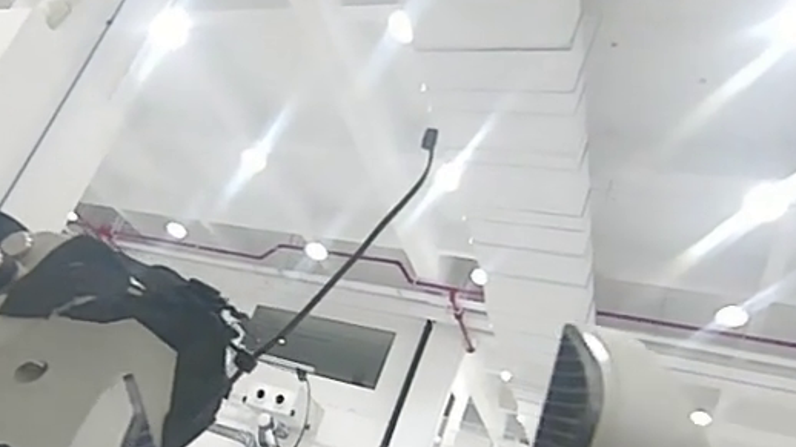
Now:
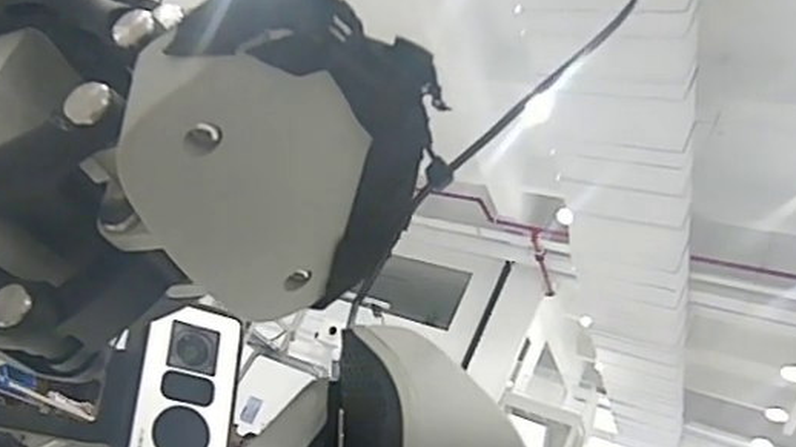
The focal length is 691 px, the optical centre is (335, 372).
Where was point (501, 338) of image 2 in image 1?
[427, 395]
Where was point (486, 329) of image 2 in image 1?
[411, 386]
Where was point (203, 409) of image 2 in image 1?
moved
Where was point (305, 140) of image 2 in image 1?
[105, 369]
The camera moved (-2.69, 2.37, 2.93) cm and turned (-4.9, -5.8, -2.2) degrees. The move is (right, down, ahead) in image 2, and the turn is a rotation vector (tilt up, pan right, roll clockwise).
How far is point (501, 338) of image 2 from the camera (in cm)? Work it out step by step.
Same point in image 1: (427, 395)
Lens distortion: small
With the camera's turn undone = (427, 395) rotated by (4.9, 5.8, 2.2) degrees = (500, 341)
Disparity in y = 341 - 338 = 3 px, too small to triangulate
Depth by eye ≈ 681.7 cm
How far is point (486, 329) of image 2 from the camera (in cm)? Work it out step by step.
Same point in image 1: (411, 386)
Lens distortion: small
With the camera's turn undone = (411, 386) rotated by (4.9, 5.8, 2.2) degrees = (484, 331)
Disparity in x = 484 - 486 = -2 px, too small to triangulate
Depth by eye ≈ 688.2 cm
